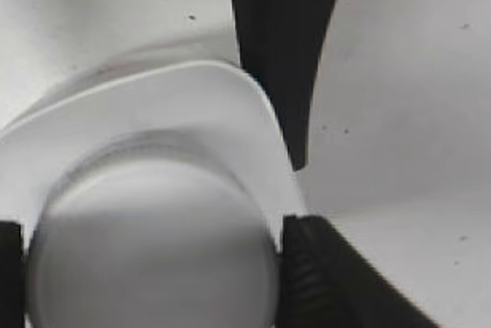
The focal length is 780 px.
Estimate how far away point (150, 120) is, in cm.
14.6
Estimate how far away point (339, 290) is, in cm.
9.3
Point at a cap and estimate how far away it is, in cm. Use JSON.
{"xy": [148, 304], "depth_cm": 11.8}
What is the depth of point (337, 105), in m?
0.236
